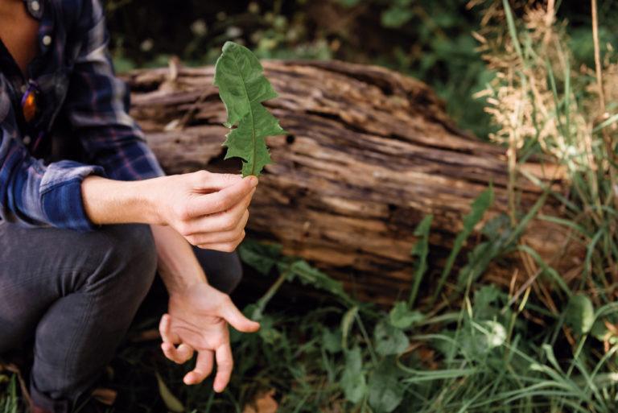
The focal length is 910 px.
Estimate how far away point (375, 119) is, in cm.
243.4
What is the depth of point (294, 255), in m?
2.268
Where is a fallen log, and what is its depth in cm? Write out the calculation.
Pixel: (342, 164)
Edge pixels: (133, 100), (564, 235)
Size in pixels = √((564 - 133)² + (235 - 100)²) = 452 px
Real size ≈ 115.0 cm
Depth = focal length · real size / size in pixels = 910 · 115.0 / 452 = 231.5 cm
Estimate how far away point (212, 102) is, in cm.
243.4
